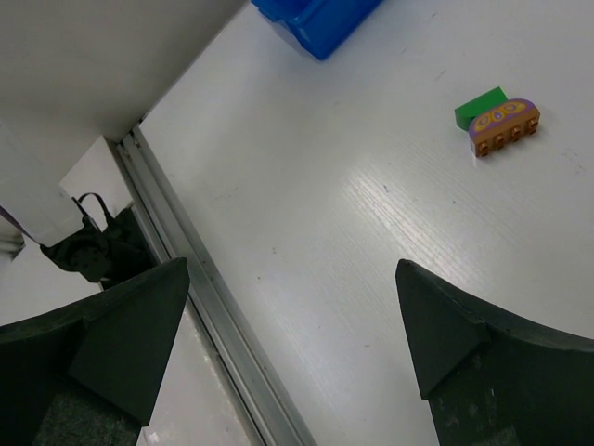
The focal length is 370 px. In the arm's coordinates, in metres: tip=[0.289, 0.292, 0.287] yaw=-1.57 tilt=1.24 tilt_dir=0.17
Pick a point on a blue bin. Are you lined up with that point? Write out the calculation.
Blue bin: pixel (320, 23)
Going straight down, the gripper lands at: (412, 315)
Gap right in the image ≈ -0.074 m
Gap up in the image ≈ 0.363 m
Image right, in the arm's axes = (cos(yaw), sin(yaw)) = (cos(-1.57), sin(-1.57)) = (0.001, -1.000)
Image up, in the arm's axes = (-sin(yaw), cos(yaw)) = (1.000, 0.001)
Move = gap right × image right + gap up × image up = -0.074 × (0.001, -1.000) + 0.363 × (1.000, 0.001) = (0.363, 0.074) m
Goal = tip + move = (0.289, 0.292) + (0.363, 0.074) = (0.652, 0.366) m
Distance to move = √(0.363² + 0.074²) = 0.370 m
Lined up (within 0.02 m)? 0.370 ≥ 0.02, so no
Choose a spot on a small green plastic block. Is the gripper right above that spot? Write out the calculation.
Small green plastic block: pixel (467, 111)
Going straight down, the gripper lands at: (412, 315)
Gap right in the image ≈ 0.079 m
Gap up in the image ≈ 0.200 m
Image right, in the arm's axes = (cos(yaw), sin(yaw)) = (cos(-1.57), sin(-1.57)) = (0.001, -1.000)
Image up, in the arm's axes = (-sin(yaw), cos(yaw)) = (1.000, 0.001)
Move = gap right × image right + gap up × image up = 0.079 × (0.001, -1.000) + 0.200 × (1.000, 0.001) = (0.200, -0.079) m
Goal = tip + move = (0.289, 0.292) + (0.200, -0.079) = (0.489, 0.213) m
Distance to move = √(0.200² + (-0.079)²) = 0.215 m
Lined up (within 0.02 m)? 0.215 ≥ 0.02, so no
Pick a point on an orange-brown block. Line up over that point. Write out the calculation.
Orange-brown block: pixel (512, 120)
Going straight down, the gripper lands at: (412, 315)
Gap right in the image ≈ 0.118 m
Gap up in the image ≈ 0.179 m
Image right, in the arm's axes = (cos(yaw), sin(yaw)) = (cos(-1.57), sin(-1.57)) = (0.001, -1.000)
Image up, in the arm's axes = (-sin(yaw), cos(yaw)) = (1.000, 0.001)
Move = gap right × image right + gap up × image up = 0.118 × (0.001, -1.000) + 0.179 × (1.000, 0.001) = (0.179, -0.118) m
Goal = tip + move = (0.289, 0.292) + (0.179, -0.118) = (0.468, 0.174) m
Distance to move = √(0.179² + (-0.118)²) = 0.214 m
Lined up before moving (within 0.02 m)? 0.214 ≥ 0.02, so no
